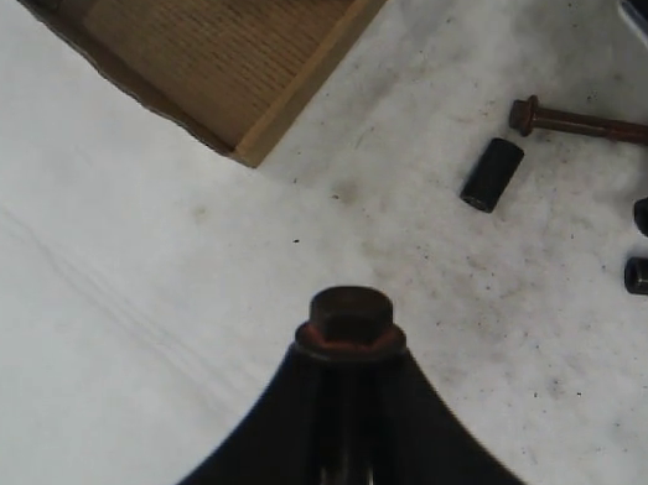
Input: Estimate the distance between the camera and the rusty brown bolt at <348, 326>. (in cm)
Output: about 10.5 cm
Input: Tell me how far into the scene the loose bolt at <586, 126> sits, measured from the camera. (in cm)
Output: about 29.3 cm
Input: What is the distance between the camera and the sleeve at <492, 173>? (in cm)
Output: about 29.1 cm
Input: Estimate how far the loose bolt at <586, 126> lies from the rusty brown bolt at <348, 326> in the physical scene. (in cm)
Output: about 23.5 cm
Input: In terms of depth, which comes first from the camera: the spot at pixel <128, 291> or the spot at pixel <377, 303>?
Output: the spot at pixel <377, 303>
